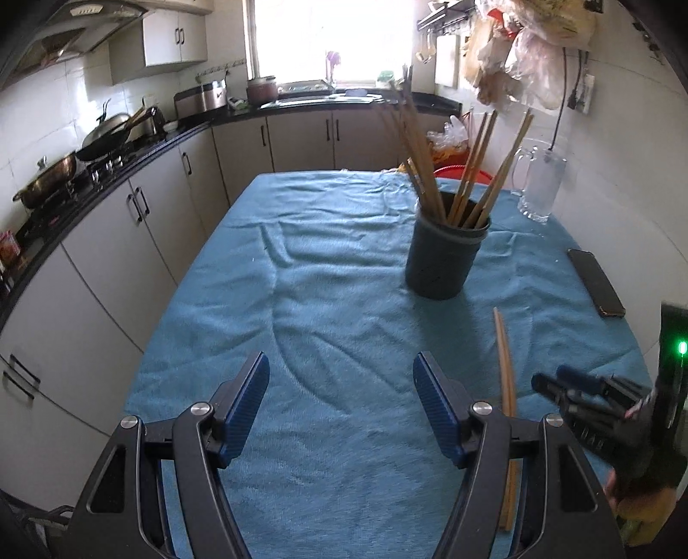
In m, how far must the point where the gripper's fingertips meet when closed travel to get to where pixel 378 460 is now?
0.114

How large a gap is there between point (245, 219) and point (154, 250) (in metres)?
0.810

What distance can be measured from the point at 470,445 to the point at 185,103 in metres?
1.775

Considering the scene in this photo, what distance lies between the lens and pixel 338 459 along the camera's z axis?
0.175 m

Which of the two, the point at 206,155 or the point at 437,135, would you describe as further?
the point at 206,155

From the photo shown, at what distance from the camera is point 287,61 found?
1403 mm

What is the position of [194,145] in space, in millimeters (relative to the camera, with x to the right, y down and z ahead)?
(-782, -747, 1090)

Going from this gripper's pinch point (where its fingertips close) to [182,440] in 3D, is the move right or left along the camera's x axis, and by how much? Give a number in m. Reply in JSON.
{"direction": "left", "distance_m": 0.047}

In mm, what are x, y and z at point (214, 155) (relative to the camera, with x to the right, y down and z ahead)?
(-770, -792, 1317)

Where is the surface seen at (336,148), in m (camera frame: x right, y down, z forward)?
(-0.035, -0.776, 1.341)

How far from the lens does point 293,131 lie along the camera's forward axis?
1266 millimetres

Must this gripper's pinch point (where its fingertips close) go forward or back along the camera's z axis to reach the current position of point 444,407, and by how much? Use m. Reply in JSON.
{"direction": "back", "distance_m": 0.051}

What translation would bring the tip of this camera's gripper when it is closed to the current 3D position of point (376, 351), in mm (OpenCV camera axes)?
(33, 27, 117)

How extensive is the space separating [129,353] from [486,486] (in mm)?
1117

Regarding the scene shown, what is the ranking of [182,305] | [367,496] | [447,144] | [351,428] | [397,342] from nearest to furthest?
1. [367,496]
2. [351,428]
3. [397,342]
4. [182,305]
5. [447,144]

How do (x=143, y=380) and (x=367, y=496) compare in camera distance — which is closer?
(x=367, y=496)

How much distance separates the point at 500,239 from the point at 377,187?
0.834ft

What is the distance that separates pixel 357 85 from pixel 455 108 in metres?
0.777

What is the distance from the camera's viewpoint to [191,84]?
4.420 ft

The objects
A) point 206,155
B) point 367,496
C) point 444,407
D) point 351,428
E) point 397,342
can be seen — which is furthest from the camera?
point 206,155

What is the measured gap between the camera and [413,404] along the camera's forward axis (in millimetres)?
208

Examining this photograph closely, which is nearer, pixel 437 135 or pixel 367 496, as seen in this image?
pixel 367 496

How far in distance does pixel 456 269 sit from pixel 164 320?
1.112 ft

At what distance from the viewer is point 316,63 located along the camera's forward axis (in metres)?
1.423

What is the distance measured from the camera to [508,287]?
30.5 cm

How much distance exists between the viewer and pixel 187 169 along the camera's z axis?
1.080 metres

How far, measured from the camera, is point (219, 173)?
141.8cm
